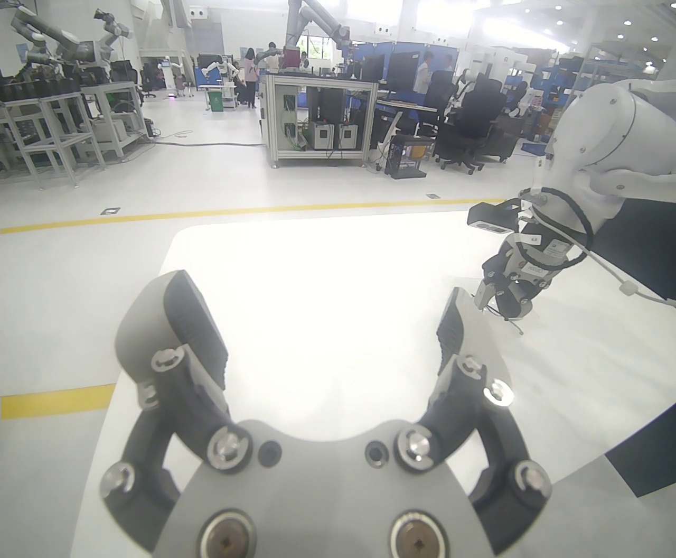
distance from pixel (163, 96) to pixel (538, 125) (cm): 907.4
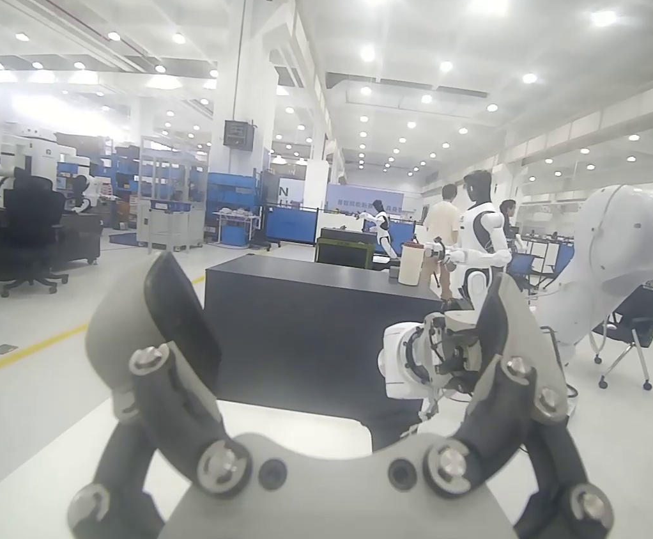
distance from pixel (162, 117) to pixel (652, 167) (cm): 1029.5
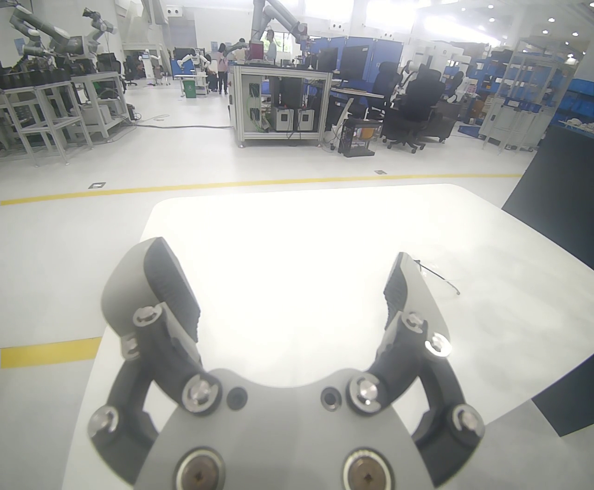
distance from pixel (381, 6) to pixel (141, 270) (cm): 787.9
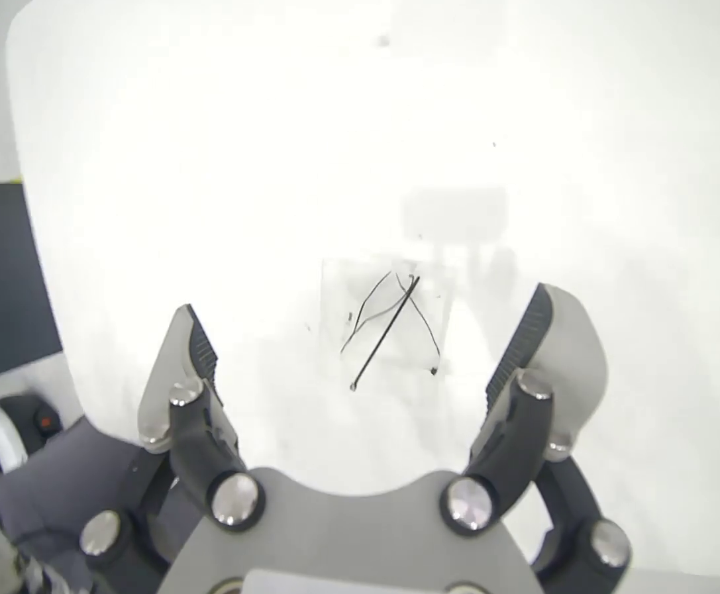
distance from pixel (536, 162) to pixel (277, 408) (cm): 31.1
